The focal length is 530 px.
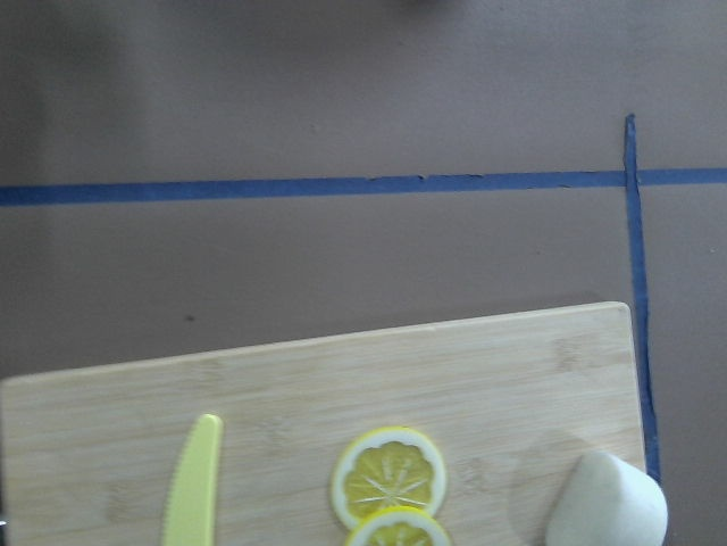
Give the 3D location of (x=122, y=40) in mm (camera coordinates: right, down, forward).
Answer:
(-126, -123, 275)

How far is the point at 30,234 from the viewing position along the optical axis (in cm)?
26.2

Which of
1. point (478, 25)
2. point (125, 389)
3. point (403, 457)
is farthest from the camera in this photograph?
point (478, 25)

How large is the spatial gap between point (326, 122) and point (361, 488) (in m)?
0.20

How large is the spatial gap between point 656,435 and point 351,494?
0.633 feet

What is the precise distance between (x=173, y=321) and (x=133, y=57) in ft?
0.46

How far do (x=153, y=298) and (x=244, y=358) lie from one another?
0.06 metres

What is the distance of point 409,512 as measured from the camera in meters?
0.27

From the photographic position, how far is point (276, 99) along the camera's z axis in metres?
0.29

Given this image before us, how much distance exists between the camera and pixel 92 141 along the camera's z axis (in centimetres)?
27.0

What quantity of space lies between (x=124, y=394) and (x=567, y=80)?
1.002 ft

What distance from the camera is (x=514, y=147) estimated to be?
314 mm

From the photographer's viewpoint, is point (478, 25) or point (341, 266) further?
point (478, 25)

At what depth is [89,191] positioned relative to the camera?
10.56 inches

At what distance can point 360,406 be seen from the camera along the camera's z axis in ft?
0.90

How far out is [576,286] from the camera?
317mm

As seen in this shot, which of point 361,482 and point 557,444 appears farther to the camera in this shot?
point 557,444

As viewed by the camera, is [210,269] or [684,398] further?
[684,398]

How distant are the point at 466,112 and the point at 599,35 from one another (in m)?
0.10

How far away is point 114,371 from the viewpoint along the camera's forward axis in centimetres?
25.4

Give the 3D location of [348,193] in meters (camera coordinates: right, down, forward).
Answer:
(-0.009, -0.046, 0.294)

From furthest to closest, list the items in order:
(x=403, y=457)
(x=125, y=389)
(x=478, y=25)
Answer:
(x=478, y=25)
(x=403, y=457)
(x=125, y=389)

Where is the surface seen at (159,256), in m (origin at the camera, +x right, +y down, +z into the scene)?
(-0.106, -0.010, 0.273)
